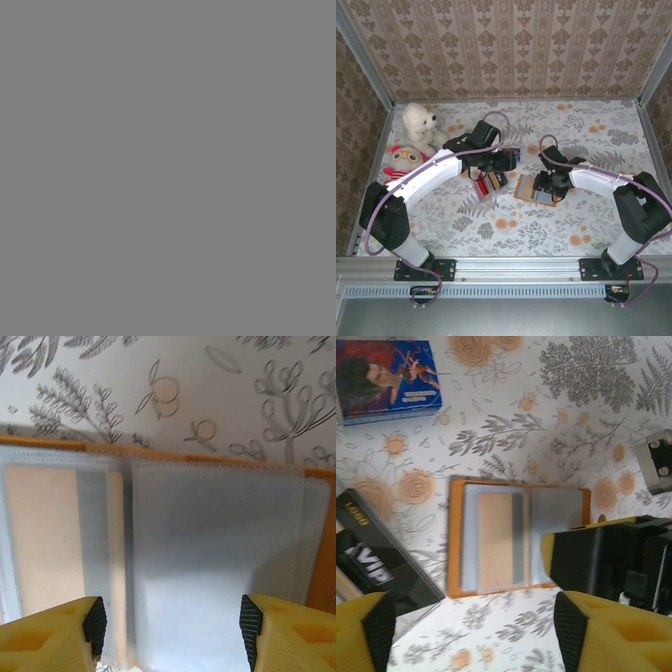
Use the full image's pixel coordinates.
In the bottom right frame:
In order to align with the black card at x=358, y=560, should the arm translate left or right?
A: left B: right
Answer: A
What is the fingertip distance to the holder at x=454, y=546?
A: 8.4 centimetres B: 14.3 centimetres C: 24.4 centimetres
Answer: B
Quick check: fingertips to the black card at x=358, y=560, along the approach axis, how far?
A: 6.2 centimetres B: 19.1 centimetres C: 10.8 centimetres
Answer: A
